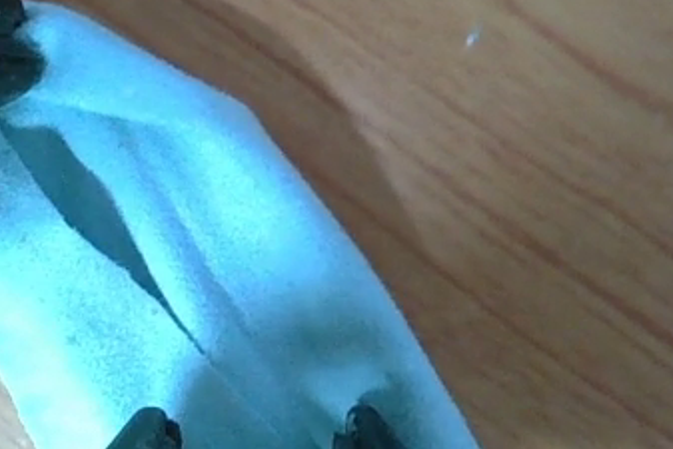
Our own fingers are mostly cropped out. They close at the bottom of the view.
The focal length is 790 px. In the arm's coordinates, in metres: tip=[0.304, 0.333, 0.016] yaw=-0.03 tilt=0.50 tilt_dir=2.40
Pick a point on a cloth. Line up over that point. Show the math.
Cloth: pixel (134, 250)
Spot straight below the gripper: (261, 424)
Error right in the picture ≈ -0.018 m
Error up in the picture ≈ 0.020 m
Picture right, in the arm's axes = (cos(yaw), sin(yaw)) = (cos(-0.03), sin(-0.03)) = (1.000, -0.030)
Picture up, in the arm's axes = (-sin(yaw), cos(yaw)) = (0.030, 1.000)
Move = error right * picture right + error up * picture up = -0.018 * (1.000, -0.030) + 0.020 * (0.030, 1.000) = (-0.017, 0.021) m
Target = tip + move = (0.304, 0.333) + (-0.017, 0.021) = (0.287, 0.354) m
Length of the move = sqrt((-0.017)^2 + 0.021^2) = 0.027 m
Already lined up (within 0.02 m)? 0.027 >= 0.02, so no
